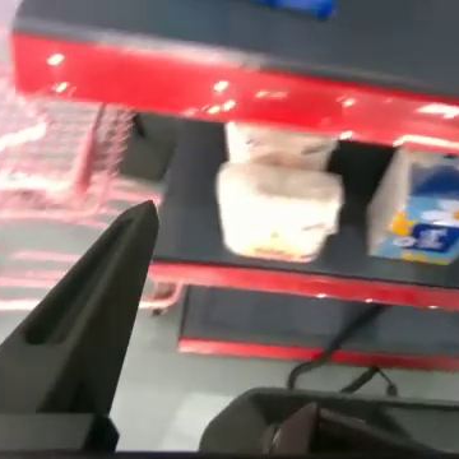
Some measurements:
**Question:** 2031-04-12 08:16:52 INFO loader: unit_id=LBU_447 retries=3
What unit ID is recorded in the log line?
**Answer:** The unit ID is LBU_447.

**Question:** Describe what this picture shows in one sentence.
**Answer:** A blurry, tilted view shows dark shelves with shiny red edges holding whitish packs and a blue and white box, with a pinkish cart to the left and black gripper parts in front.

**Question:** Tell me the distance from the viewpoint to the white wrapped pack @ (279, 209). I need it in inches.
**Answer:** Its depth is about 22.3 inches.

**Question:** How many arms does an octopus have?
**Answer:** Eight arms

**Question:** From this photo, how wide is the white wrapped pack @ (279, 209)? I need it in inches.
**Answer:** About 6.4 inches.

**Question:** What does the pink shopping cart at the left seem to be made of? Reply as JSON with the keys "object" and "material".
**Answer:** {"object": "shopping cart", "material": "plastic or coated metal"}

